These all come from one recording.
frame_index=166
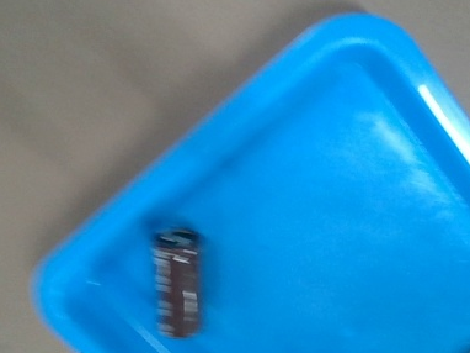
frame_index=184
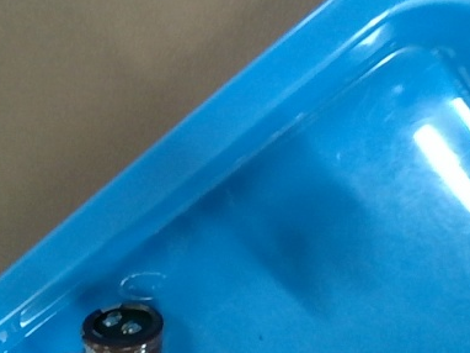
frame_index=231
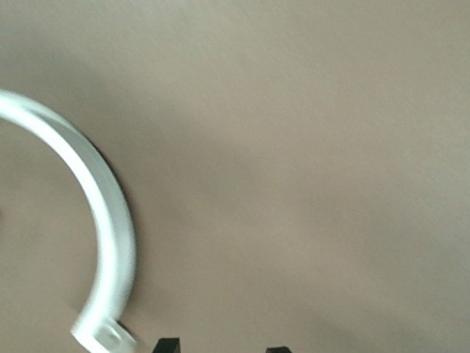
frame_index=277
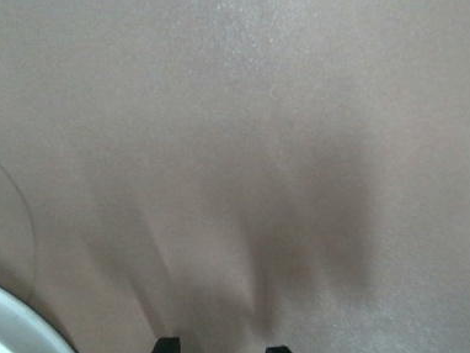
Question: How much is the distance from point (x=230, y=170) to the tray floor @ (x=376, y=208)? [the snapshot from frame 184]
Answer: 0.053 meters.

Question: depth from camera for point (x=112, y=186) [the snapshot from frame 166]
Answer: 0.294 meters.

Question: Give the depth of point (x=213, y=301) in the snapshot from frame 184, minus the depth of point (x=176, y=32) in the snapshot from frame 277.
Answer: 0.027 meters.

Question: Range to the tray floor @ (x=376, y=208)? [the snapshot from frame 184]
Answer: 0.165 meters.

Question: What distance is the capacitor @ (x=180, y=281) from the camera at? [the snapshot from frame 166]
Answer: 0.277 meters.

